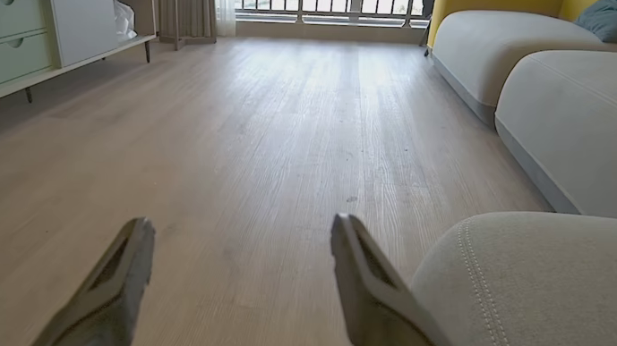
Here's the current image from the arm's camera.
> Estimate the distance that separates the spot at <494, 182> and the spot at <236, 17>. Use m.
2.77
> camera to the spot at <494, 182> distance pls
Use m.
1.39
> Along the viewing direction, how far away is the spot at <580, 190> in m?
1.05
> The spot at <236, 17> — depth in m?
3.56
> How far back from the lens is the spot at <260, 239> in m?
1.03
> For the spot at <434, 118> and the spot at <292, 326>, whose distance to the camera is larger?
spot at <434, 118>
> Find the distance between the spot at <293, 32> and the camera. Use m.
3.48
